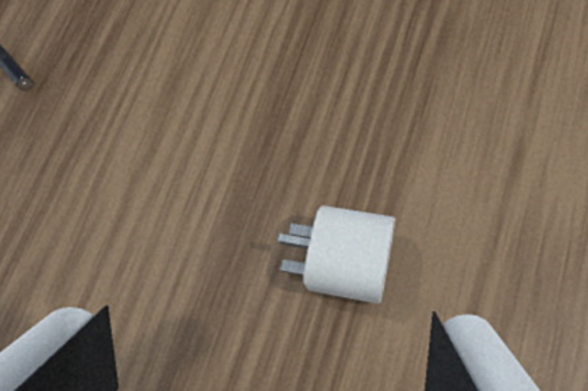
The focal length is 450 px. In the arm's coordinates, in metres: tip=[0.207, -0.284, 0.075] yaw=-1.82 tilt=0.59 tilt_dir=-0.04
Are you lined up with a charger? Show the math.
Charger: pixel (342, 253)
Where the gripper would land: (337, 363)
Offset right in the image ≈ 0.006 m
Offset up in the image ≈ 0.053 m
Image right, in the arm's axes = (cos(yaw), sin(yaw)) = (cos(-1.82), sin(-1.82)) = (-0.247, -0.969)
Image up, in the arm's axes = (-sin(yaw), cos(yaw)) = (0.969, -0.247)
Move = offset right · image right + offset up · image up = 0.006 · (-0.247, -0.969) + 0.053 · (0.969, -0.247) = (0.050, -0.019) m
New position = tip + move = (0.207, -0.284) + (0.050, -0.019) = (0.257, -0.303) m
Length of the move = √(0.050² + (-0.019)²) = 0.053 m
Lined up (within 0.02 m)? 0.053 ≥ 0.02, so no
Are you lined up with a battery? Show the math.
Battery: pixel (9, 66)
Where the gripper would land: (337, 363)
Offset right in the image ≈ -0.235 m
Offset up in the image ≈ 0.201 m
Image right, in the arm's axes = (cos(yaw), sin(yaw)) = (cos(-1.82), sin(-1.82)) = (-0.247, -0.969)
Image up, in the arm's axes = (-sin(yaw), cos(yaw)) = (0.969, -0.247)
Move = offset right · image right + offset up · image up = -0.235 · (-0.247, -0.969) + 0.201 · (0.969, -0.247) = (0.253, 0.178) m
New position = tip + move = (0.207, -0.284) + (0.253, 0.178) = (0.460, -0.106) m
Length of the move = √(0.253² + 0.178²) = 0.309 m
Lined up (within 0.02 m)? 0.309 ≥ 0.02, so no
